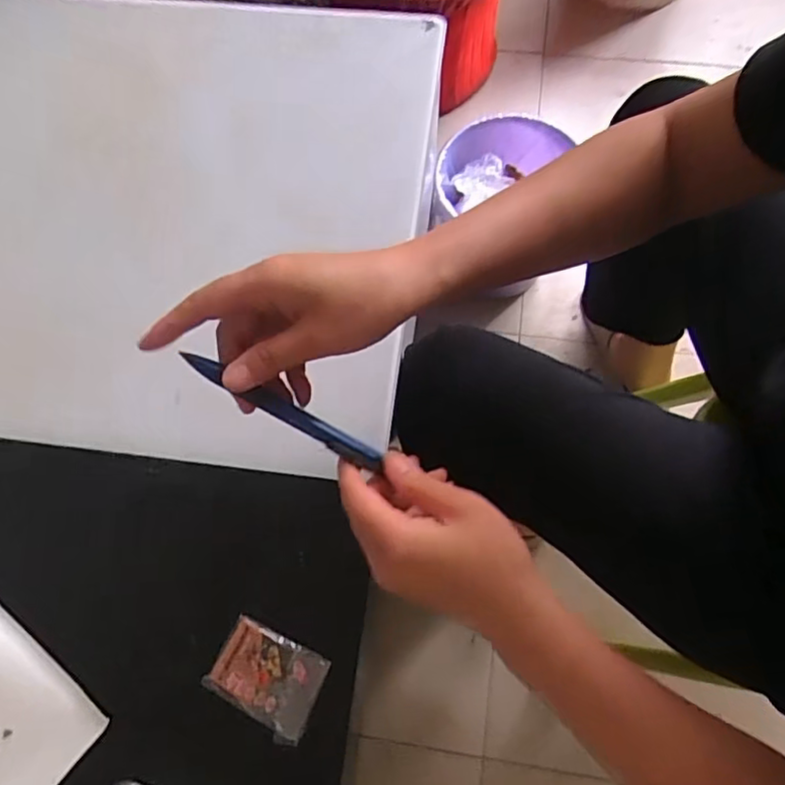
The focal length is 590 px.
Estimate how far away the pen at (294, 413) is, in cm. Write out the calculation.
Edge pixels: (180, 352), (382, 470)
Actual span parallel to the image plane ≈ 12.9 cm
Span in pixels = √((382 - 180)² + (470 - 352)²) = 234 px
Distance from the camera = focal length · actual span / span in pixels = 590 · 12.9 / 234 = 32.5 cm
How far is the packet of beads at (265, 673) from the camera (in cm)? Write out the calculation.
Edge pixels: (219, 652), (313, 708)
Actual span parallel to the image plane ≈ 7.7 cm
Span in pixels = √((313 - 219)² + (708 - 652)²) = 109 px
Distance from the camera = focal length · actual span / span in pixels = 590 · 7.7 / 109 = 41.7 cm
